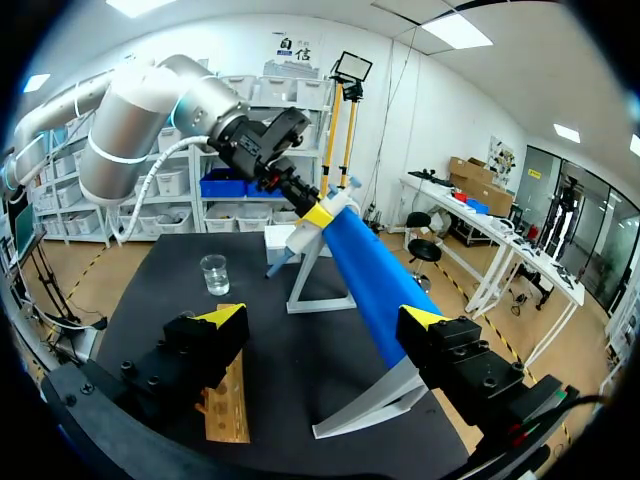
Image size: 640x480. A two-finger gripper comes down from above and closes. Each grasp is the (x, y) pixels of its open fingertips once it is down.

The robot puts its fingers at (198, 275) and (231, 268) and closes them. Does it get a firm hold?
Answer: Yes

